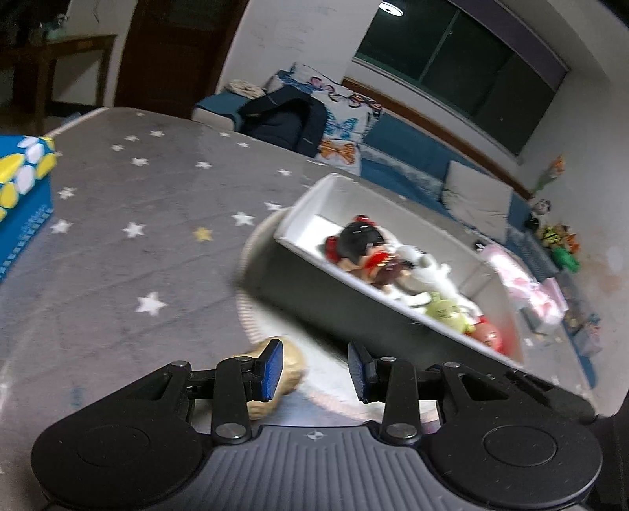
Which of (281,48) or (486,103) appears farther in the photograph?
(486,103)

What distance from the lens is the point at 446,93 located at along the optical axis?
7.052 feet

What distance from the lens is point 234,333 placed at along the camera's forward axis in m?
0.231

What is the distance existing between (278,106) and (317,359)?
3.964 ft

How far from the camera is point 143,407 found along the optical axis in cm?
6.2

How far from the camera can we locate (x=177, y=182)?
0.342 meters

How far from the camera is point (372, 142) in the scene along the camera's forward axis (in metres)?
1.735

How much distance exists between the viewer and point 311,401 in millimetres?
214

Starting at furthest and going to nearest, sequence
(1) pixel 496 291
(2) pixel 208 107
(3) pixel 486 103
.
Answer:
1. (3) pixel 486 103
2. (2) pixel 208 107
3. (1) pixel 496 291

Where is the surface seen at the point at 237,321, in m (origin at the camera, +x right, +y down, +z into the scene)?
(-0.067, 0.039, 0.240)

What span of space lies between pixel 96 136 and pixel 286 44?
1.666 m

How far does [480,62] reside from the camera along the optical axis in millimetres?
1869

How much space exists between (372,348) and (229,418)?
0.691 ft

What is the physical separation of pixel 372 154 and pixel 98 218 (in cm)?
178.5

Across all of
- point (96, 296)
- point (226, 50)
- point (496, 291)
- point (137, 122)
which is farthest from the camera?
point (226, 50)

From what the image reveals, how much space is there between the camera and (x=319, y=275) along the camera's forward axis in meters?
0.227

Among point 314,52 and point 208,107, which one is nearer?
point 208,107

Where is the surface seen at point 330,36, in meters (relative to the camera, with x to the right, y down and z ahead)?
(0.086, -1.536, 1.406)

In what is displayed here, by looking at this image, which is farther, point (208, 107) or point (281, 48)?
point (281, 48)

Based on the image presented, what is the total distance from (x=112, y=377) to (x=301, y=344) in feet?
0.528

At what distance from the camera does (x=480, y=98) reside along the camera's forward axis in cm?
212.4

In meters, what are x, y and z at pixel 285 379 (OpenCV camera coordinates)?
(-0.021, 0.068, 0.185)

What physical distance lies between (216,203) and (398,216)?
237 millimetres
